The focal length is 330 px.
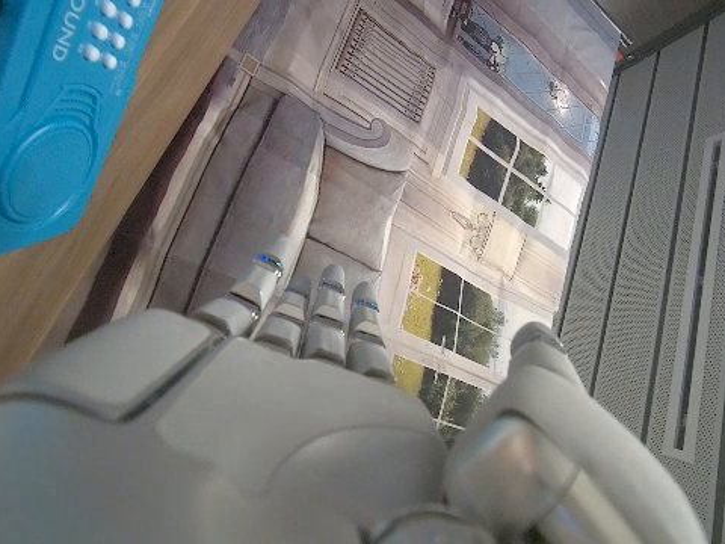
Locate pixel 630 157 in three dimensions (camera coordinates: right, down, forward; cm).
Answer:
(129.0, -50.4, 156.7)

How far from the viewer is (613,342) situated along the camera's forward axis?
1.269 meters

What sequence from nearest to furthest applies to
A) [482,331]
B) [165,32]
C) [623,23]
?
[165,32]
[482,331]
[623,23]

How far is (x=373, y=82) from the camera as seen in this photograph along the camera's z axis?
2.117 ft

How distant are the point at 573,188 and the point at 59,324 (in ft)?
3.425

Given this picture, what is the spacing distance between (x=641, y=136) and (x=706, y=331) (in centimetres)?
95.4

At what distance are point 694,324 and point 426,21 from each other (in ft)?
4.057

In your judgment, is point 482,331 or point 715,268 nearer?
point 482,331

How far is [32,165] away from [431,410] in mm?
586

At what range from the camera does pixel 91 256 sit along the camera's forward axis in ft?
1.452

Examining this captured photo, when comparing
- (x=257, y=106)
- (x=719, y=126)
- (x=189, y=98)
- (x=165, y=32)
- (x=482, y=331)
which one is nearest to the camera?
(x=165, y=32)

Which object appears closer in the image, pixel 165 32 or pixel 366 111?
pixel 165 32

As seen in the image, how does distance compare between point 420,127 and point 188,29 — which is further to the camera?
point 420,127

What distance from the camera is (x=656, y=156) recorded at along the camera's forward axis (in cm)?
145.9

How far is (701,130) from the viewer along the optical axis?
1.331 m

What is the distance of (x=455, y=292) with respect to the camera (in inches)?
26.57

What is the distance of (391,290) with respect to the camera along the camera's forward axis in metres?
0.604

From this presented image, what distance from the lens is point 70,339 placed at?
0.456 metres

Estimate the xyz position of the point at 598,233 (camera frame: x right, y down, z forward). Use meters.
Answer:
(1.114, -0.166, 1.533)

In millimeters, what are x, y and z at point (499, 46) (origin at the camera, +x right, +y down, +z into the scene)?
(328, -498, 799)

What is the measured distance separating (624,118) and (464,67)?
4.949ft

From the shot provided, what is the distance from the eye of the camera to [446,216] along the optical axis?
2.276 feet

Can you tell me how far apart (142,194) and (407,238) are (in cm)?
42.9
